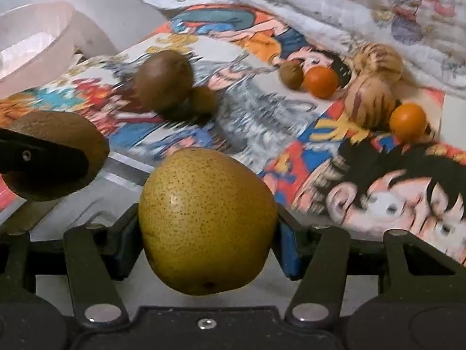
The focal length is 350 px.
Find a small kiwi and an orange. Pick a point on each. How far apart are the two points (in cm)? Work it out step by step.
Small kiwi: pixel (291, 74), depth: about 35.1 cm
Orange: pixel (320, 80), depth: about 33.8 cm
Gap across the image: about 2.8 cm
Depth gap = 35.1 - 33.8 = 1.3 cm
Total distance = sqrt(gap across the image^2 + depth gap^2) = sqrt(2.8^2 + 1.3^2) = 3.1 cm
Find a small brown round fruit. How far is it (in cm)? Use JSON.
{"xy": [202, 97], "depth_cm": 32.5}
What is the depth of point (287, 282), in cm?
19.1
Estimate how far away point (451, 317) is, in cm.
4.5
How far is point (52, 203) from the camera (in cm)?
24.3
